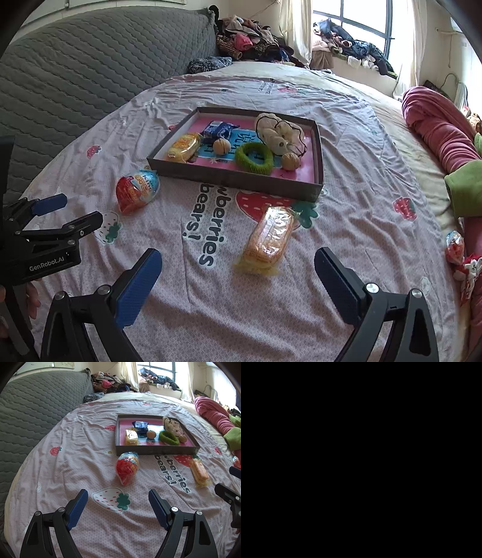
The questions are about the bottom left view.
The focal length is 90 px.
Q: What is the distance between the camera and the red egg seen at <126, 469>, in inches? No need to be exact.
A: 7 in.
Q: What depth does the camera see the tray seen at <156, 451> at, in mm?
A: 256 mm.
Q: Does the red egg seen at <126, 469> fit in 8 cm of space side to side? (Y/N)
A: Y.
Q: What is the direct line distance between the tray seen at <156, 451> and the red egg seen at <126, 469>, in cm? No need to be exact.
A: 13 cm.
